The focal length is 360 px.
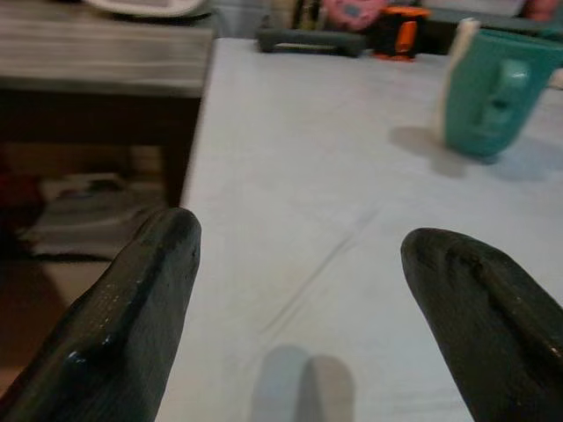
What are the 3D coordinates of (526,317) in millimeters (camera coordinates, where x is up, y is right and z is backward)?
(-18, 42, -62)

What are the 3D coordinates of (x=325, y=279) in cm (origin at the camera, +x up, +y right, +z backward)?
(-3.4, 2.1, -18.3)

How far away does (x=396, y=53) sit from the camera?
0.66 metres

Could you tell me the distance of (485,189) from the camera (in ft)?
0.92

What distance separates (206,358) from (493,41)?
0.29 metres

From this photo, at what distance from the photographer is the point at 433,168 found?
302 mm

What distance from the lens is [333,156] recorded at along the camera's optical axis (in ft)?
0.99

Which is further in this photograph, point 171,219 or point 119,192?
point 119,192

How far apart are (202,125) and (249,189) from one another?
122mm

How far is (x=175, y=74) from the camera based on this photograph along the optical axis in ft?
1.48

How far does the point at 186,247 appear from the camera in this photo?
3.44 inches

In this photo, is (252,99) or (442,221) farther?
(252,99)

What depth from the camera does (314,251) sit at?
0.656 ft

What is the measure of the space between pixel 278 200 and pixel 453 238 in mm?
158

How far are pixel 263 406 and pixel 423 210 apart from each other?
0.17 meters

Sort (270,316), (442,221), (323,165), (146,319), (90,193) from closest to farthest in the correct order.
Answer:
(146,319) < (270,316) < (442,221) < (323,165) < (90,193)

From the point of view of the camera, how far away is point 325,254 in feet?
0.65

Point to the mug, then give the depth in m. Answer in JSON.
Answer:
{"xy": [493, 92], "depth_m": 0.272}
